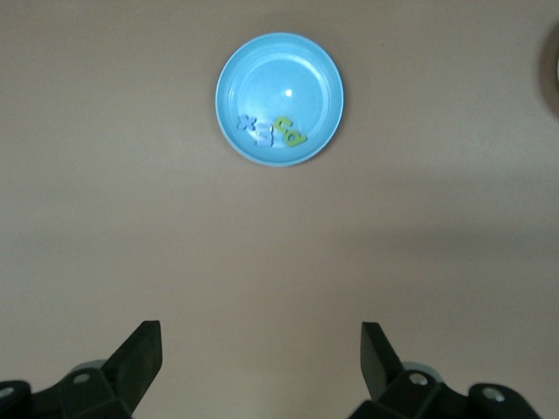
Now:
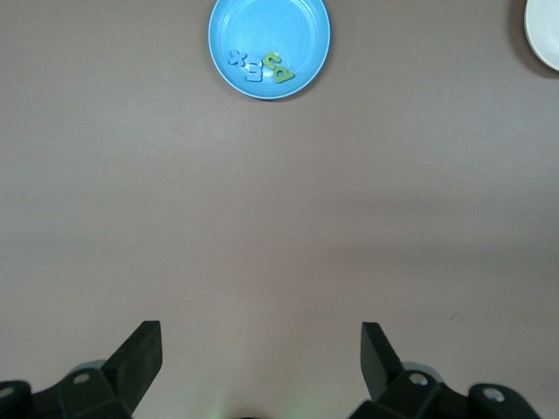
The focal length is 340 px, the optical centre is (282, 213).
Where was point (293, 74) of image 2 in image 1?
[306, 137]
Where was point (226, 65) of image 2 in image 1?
[235, 131]
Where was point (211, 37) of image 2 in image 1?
[219, 104]
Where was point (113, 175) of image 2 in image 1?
[123, 243]
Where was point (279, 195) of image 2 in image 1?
[293, 261]
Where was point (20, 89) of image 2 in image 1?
[30, 159]
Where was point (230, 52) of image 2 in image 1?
[238, 117]
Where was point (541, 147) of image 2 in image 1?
out of view
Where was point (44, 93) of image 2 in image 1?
[54, 163]
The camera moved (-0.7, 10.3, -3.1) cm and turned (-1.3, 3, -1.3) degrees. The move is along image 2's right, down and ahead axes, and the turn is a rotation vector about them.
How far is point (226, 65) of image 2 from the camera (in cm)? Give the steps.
In image 1: (235, 131)
Lens distortion: small
With the camera's turn undone = (235, 131) rotated by (1.3, -3, 1.3) degrees = (218, 121)
Parallax in y = 121 - 65 = 56 px
Pixels from centre = 121 - 213 = -92 px
Depth = (focal length * move down - pixels from centre * move ahead) / parallax = (340 * 10.3 - (-92) * (-3.1)) / 56 = (3502 - 285.2) / 56 = 3216.8 / 56 = 57.4 cm
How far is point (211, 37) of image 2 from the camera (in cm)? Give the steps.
In image 1: (219, 104)
Lens distortion: small
With the camera's turn undone = (219, 104) rotated by (1.3, -3, 1.3) degrees = (202, 93)
Parallax in y = 93 - 37 = 56 px
Pixels from centre = 93 - 213 = -120 px
Depth = (focal length * move down - pixels from centre * move ahead) / parallax = (340 * 10.3 - (-120) * (-3.1)) / 56 = (3502 - 372) / 56 = 3130 / 56 = 55.9 cm
